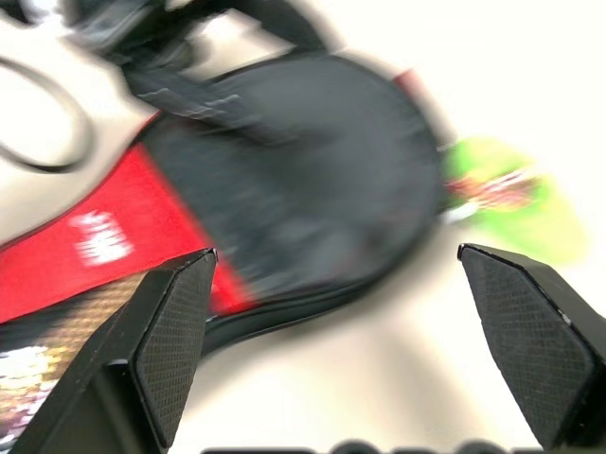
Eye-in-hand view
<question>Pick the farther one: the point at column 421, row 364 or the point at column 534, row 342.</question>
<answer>point at column 421, row 364</answer>
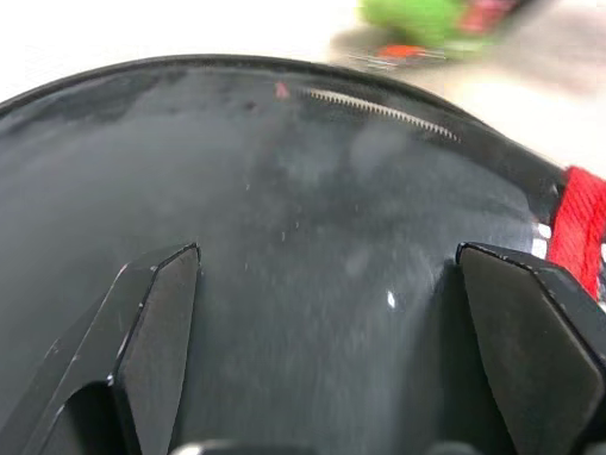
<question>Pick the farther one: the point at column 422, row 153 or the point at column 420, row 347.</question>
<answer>point at column 422, row 153</answer>
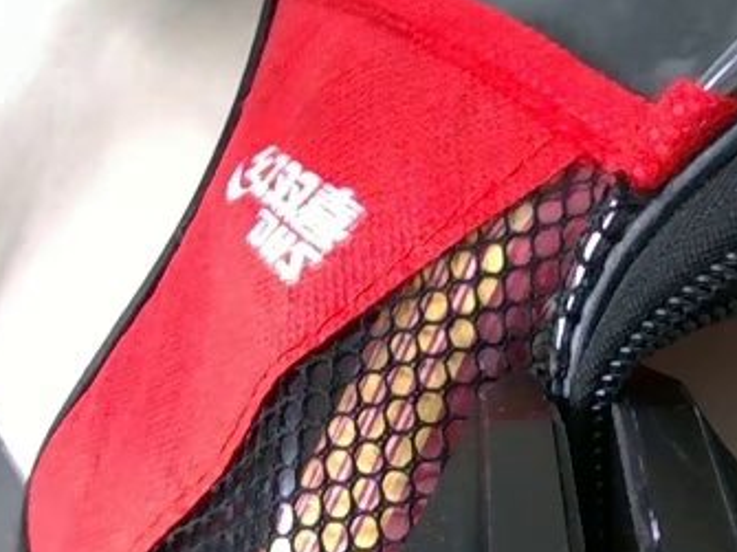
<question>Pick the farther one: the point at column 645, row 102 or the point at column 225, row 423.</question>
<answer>point at column 225, row 423</answer>
